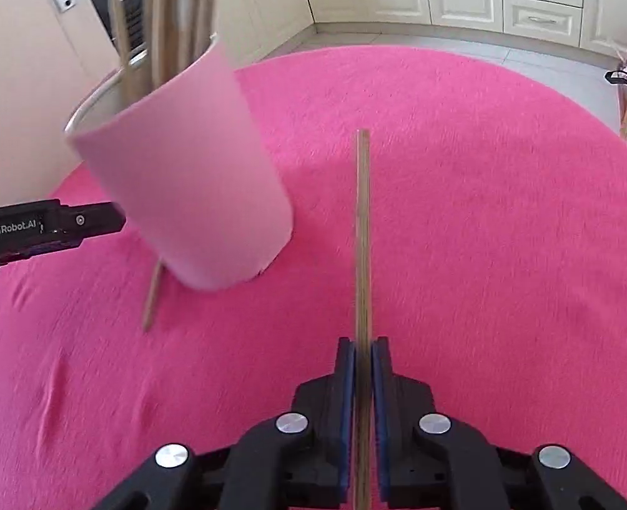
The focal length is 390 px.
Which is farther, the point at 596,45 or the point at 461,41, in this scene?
the point at 461,41

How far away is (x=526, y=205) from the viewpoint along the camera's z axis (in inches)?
6.41

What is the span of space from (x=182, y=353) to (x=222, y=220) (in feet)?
0.223

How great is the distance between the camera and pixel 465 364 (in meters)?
0.130

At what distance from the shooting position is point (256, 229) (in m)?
0.172

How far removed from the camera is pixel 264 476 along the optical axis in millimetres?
63

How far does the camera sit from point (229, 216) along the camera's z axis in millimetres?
161

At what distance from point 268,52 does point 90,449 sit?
7.043ft

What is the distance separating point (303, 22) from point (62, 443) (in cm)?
238.5

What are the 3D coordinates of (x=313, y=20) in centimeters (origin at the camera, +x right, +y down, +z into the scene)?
(-3.9, -145.1, 208.0)

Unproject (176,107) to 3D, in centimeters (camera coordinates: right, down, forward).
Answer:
(-4.8, -5.0, 11.9)

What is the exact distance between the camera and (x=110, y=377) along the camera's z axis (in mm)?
179

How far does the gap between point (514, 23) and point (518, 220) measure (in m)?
1.869

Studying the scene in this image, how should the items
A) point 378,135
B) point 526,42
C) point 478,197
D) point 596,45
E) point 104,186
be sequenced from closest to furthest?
point 104,186 → point 478,197 → point 378,135 → point 596,45 → point 526,42

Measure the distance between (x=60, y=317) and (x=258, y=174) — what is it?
7.09 inches

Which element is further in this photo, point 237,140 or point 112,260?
point 112,260

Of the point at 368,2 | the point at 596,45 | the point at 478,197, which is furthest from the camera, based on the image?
the point at 368,2

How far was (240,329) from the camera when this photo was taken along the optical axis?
0.172 m

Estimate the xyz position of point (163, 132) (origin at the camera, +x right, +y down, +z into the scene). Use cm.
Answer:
(-5.3, -4.2, 12.3)

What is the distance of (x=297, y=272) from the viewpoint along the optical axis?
0.182 metres

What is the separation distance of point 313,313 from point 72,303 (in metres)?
0.177

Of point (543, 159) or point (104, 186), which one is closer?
point (104, 186)

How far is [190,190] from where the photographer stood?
14.4 centimetres
